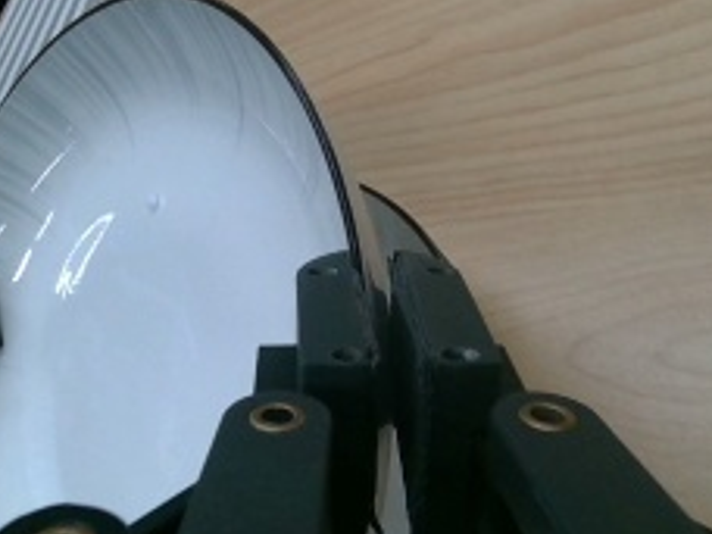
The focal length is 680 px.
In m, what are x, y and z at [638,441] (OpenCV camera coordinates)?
(0.065, 0.040, 0.159)

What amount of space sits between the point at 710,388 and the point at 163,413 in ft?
0.43

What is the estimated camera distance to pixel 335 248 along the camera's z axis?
0.447ft

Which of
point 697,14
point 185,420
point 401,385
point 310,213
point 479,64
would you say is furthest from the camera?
point 479,64

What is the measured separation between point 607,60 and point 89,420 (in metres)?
0.19

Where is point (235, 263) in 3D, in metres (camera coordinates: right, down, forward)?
(-0.030, -0.001, 0.169)

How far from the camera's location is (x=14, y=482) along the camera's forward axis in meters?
0.20

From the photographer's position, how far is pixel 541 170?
0.678 ft

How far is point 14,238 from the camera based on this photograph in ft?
0.68

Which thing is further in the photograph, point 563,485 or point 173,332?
point 173,332

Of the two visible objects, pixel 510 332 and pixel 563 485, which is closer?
pixel 563 485

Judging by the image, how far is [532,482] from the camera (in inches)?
2.43

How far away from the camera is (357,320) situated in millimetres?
85

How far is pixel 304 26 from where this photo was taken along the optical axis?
1.026 feet

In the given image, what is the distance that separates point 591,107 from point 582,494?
17.0cm

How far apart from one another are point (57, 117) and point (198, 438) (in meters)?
0.10

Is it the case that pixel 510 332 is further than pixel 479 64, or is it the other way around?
pixel 479 64

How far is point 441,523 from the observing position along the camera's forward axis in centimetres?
7.8

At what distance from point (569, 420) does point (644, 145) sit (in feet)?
0.47

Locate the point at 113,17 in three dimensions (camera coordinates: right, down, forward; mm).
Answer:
(-64, -66, 175)

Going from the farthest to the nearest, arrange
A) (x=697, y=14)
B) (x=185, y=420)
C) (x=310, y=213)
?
(x=697, y=14) → (x=185, y=420) → (x=310, y=213)

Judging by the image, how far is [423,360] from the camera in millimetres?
76
